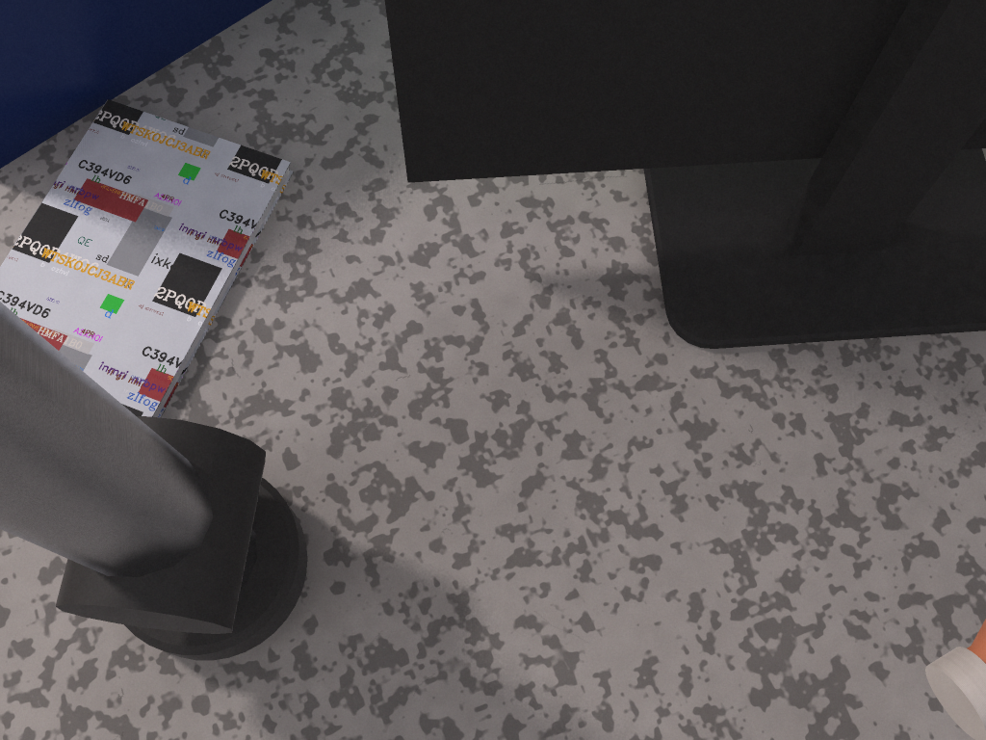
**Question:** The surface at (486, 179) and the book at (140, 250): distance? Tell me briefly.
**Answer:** Best guess: 22.0 cm.

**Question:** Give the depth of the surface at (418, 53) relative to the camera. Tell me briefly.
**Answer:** That's 45.3 cm.

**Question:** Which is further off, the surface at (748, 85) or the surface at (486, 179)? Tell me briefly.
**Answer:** That's the surface at (486, 179).

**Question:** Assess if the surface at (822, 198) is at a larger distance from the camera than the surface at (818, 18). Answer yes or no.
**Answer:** Yes

